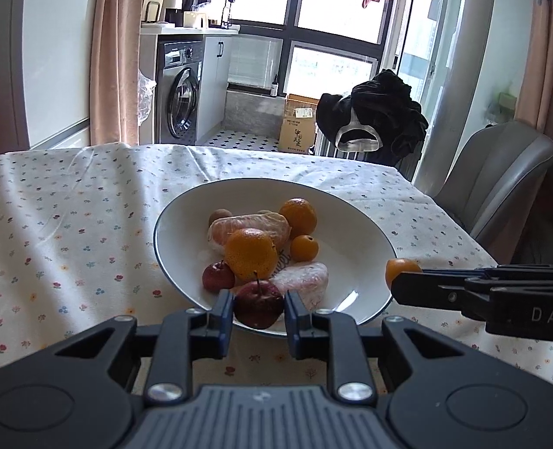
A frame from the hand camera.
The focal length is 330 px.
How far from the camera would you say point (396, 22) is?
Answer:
205.8cm
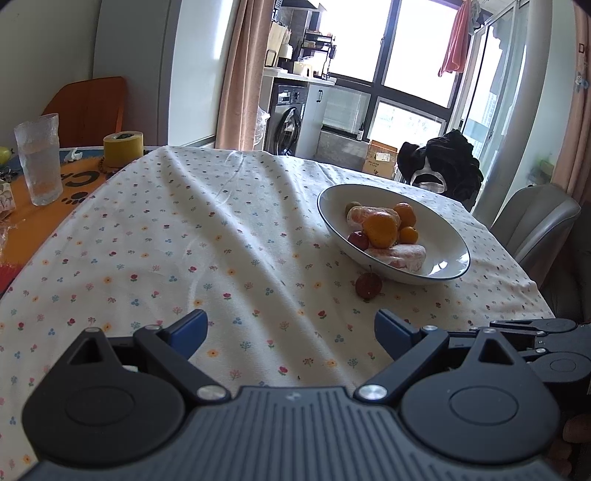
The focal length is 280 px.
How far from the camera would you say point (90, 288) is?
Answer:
19.4cm
